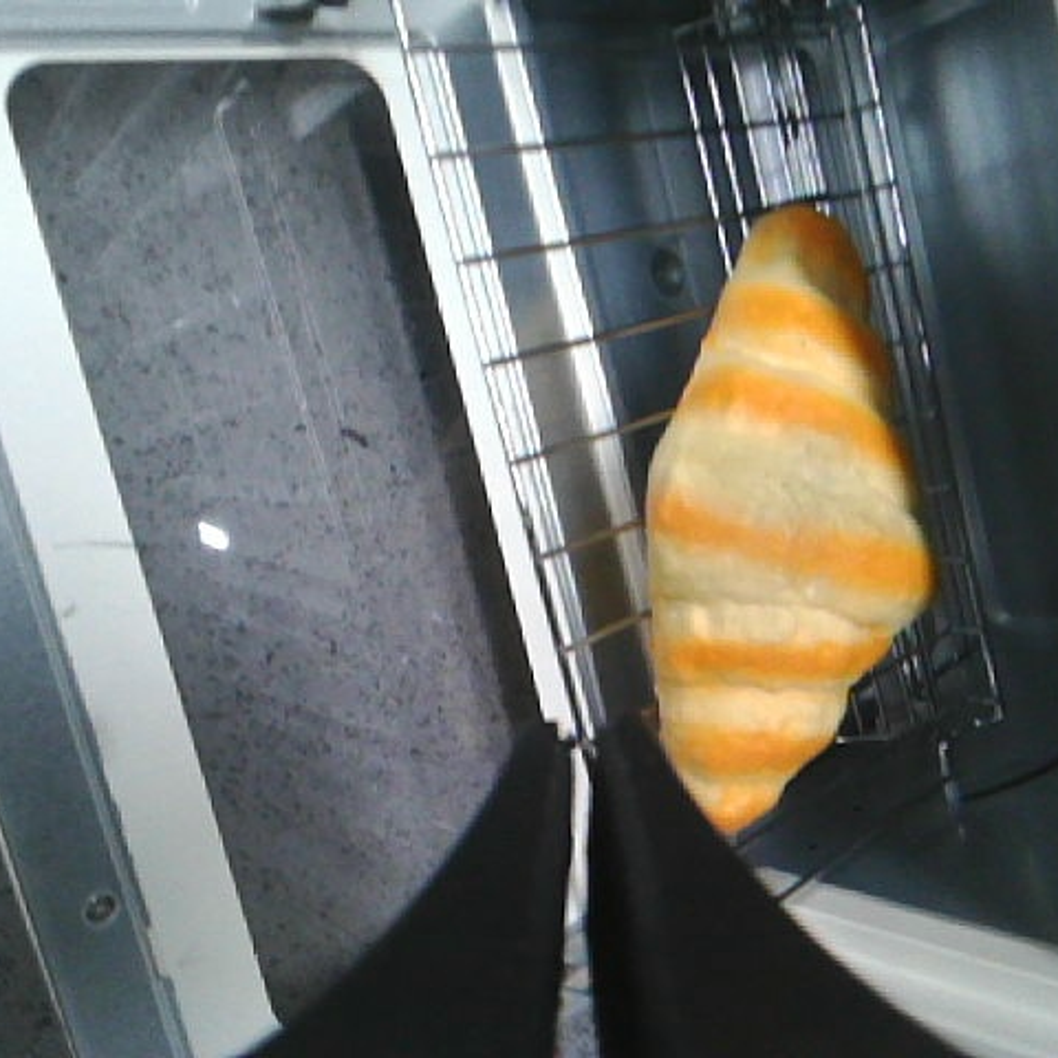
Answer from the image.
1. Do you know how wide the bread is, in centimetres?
About 6.2 cm
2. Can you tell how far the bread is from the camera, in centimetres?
About 24.0 cm
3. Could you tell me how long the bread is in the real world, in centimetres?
About 13.7 cm
